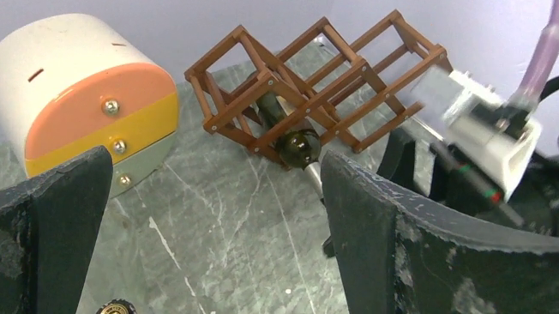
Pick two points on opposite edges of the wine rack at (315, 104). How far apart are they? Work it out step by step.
Physical size: about 20.4 cm
Opposite edges: (313, 25), (325, 143)
Size in the image = sqrt((325 - 313)^2 + (143 - 25)^2) = 119 px
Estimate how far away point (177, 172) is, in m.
0.662
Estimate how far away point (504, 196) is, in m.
0.214
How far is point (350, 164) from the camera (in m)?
0.121
